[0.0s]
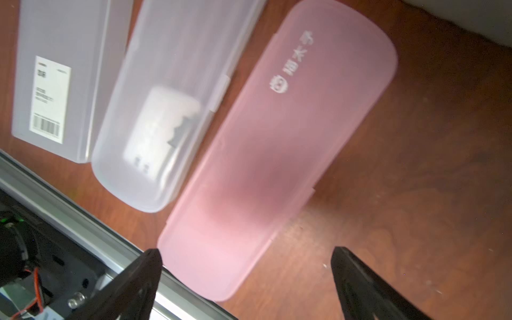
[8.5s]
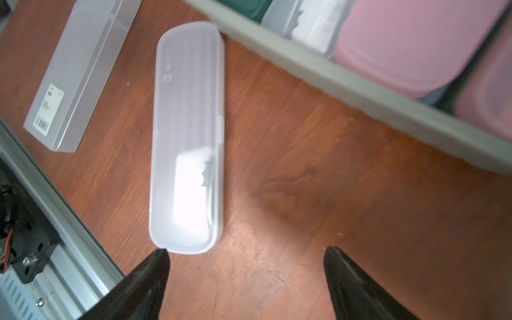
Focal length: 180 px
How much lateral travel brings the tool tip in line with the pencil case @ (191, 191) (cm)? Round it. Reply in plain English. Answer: Seen from the wrist camera, the pencil case @ (191, 191) is offset from the fingertips by 6 cm to the left.
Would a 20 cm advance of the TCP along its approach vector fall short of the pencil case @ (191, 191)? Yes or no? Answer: No
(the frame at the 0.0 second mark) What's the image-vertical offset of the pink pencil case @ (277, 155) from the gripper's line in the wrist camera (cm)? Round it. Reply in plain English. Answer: Aligning the fingers with the pink pencil case @ (277, 155), as seen in the wrist camera, takes a vertical move of 3 cm up.
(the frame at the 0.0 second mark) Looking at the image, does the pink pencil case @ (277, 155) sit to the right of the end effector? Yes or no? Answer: Yes
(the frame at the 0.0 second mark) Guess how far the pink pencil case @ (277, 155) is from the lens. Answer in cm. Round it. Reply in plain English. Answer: Along the camera's viewing axis, the pink pencil case @ (277, 155) is 14 cm out.
